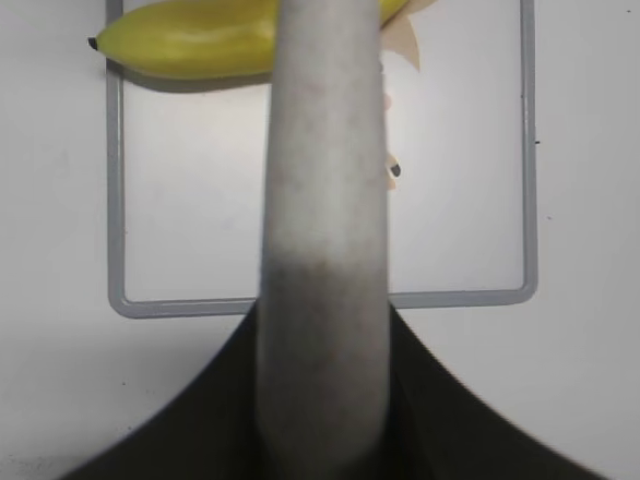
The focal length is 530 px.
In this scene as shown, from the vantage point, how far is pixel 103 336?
27.0cm

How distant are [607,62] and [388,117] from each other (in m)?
0.125

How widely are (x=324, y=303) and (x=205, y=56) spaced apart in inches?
7.42

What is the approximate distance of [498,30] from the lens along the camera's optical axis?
0.280m

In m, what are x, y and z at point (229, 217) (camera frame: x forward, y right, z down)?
(0.270, -0.045, -0.011)

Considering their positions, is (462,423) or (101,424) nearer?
(462,423)

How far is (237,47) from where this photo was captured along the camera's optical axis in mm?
234

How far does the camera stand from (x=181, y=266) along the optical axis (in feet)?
0.880

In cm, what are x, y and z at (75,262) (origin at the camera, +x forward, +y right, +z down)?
(26.8, -12.0, 1.1)

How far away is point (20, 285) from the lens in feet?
0.873

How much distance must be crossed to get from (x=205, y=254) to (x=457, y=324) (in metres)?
0.136

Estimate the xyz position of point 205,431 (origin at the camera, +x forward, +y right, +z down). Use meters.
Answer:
(0.073, -0.015, 0.026)

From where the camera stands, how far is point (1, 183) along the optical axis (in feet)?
0.869

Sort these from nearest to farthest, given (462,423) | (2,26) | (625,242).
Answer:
(462,423)
(2,26)
(625,242)

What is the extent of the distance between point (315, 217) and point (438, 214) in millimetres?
210

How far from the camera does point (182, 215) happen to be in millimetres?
268

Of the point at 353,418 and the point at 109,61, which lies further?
the point at 109,61

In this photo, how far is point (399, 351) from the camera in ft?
0.305

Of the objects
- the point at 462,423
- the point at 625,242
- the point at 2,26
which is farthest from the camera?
the point at 625,242

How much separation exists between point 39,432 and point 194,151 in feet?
0.515

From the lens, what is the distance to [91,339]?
270 mm

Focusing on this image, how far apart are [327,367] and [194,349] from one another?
209 millimetres

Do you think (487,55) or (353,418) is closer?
(353,418)
